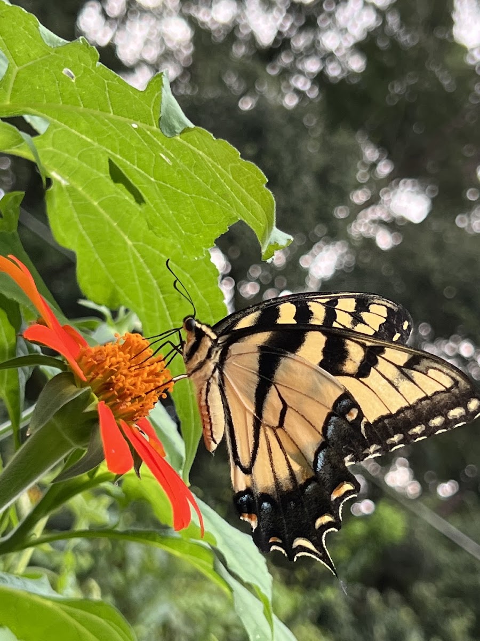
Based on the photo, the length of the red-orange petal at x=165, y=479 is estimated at 3.0cm.
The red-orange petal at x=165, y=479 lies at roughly 19.1cm from the camera.
